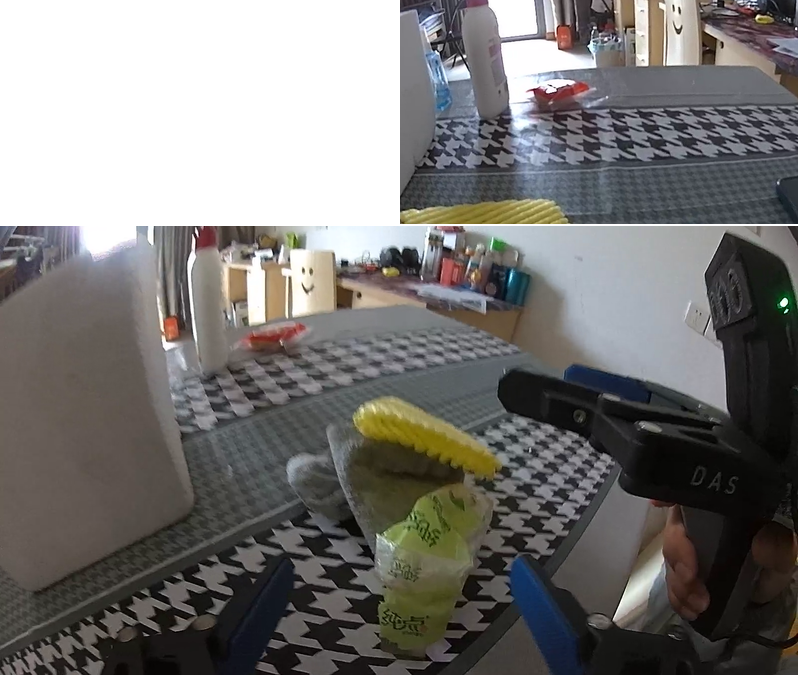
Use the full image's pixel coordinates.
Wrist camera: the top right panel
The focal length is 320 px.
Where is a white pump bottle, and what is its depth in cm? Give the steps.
Pixel: (486, 57)
Opposite edges: (466, 54), (501, 48)
Size in the image = sqrt((501 - 466)**2 + (54 - 48)**2) = 36 px
Real size ~ 4.5 cm
Distance = focal length * real size / size in the image = 320 * 4.5 / 36 = 40.0 cm
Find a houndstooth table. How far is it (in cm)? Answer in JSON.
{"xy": [668, 151], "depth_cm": 32.0}
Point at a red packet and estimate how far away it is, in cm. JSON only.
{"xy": [561, 92], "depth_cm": 41.0}
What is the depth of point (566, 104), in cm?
41.0
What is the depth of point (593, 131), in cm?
36.8
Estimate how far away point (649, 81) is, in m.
0.489
